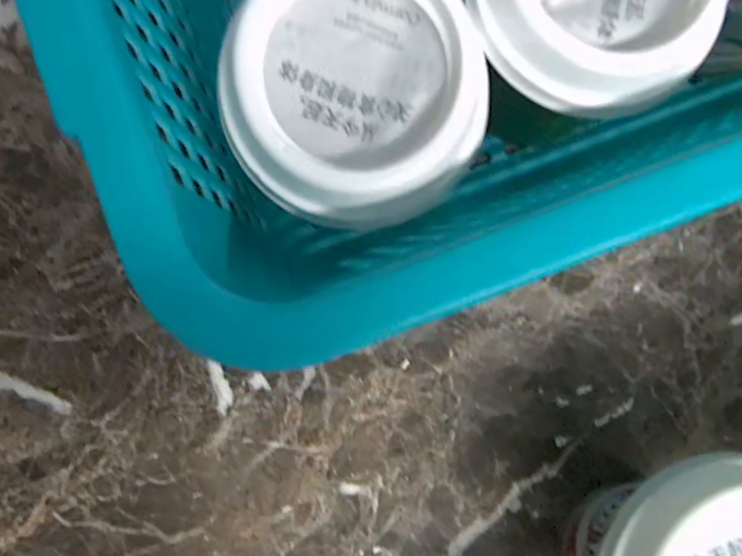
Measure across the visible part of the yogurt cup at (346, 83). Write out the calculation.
Real size ≈ 6.9 cm
Edges: (219, 83), (487, 83)
Size in pixels = 487 - 219 = 268 px
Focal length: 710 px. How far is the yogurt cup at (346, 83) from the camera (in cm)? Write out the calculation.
Depth = focal length · real size / size in pixels = 710 · 6.9 / 268 = 18.3 cm
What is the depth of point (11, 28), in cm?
26.0
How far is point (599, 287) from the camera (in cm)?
26.1
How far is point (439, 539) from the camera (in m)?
0.251
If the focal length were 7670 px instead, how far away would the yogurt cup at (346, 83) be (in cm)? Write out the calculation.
Depth = focal length · real size / size in pixels = 7670 · 6.9 / 268 = 197.5 cm
